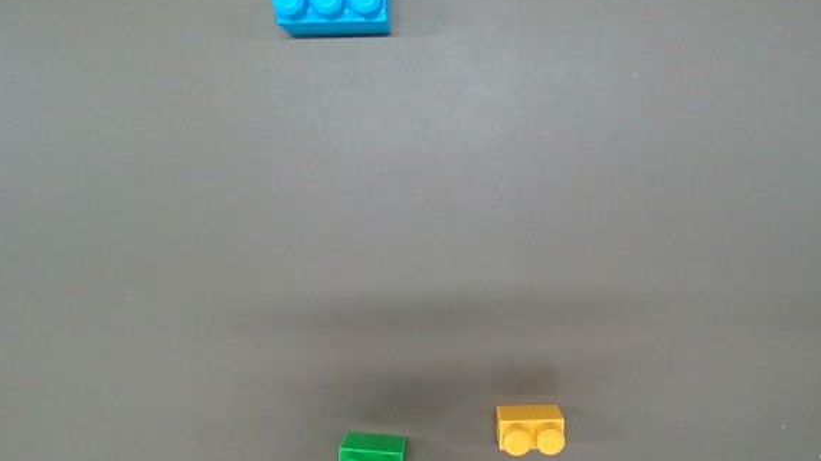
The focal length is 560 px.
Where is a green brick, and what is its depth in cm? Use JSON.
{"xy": [368, 455], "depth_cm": 53.6}
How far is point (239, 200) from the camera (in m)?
0.533
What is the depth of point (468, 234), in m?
0.537
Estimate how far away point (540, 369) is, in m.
0.561
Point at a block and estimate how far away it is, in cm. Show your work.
Position in the image: (323, 9)
Opposite edges: (275, 9), (388, 6)
Span in the image = sqrt((388 - 275)**2 + (9 - 6)**2) = 113 px
True span ~ 9.2 cm
Distance from the camera = focal length * true span / span in the image = 560 * 9.2 / 113 = 45.6 cm
